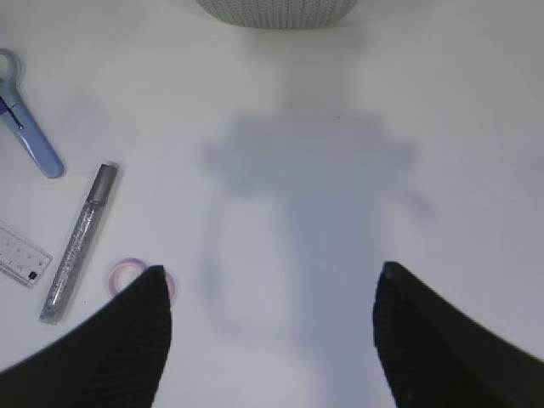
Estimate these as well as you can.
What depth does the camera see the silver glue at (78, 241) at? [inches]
12.9 inches

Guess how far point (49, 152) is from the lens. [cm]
34.2 centimetres

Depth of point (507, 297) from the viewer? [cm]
32.4 centimetres

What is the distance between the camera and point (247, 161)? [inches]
13.4 inches

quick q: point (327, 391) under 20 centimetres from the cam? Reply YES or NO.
NO

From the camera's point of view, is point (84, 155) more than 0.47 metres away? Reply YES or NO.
NO

